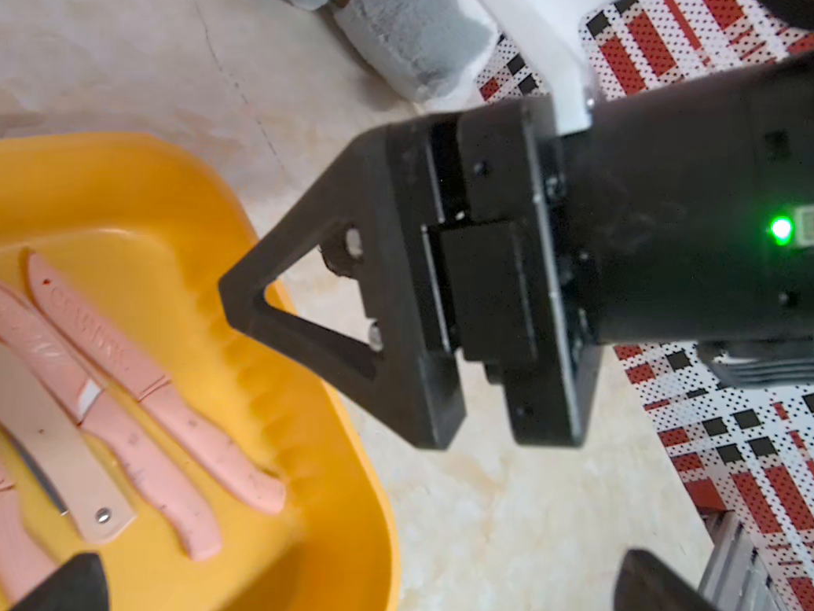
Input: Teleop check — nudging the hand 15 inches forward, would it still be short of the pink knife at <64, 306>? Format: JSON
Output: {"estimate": false}
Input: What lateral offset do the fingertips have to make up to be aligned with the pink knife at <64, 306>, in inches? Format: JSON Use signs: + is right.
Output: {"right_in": -5.6}
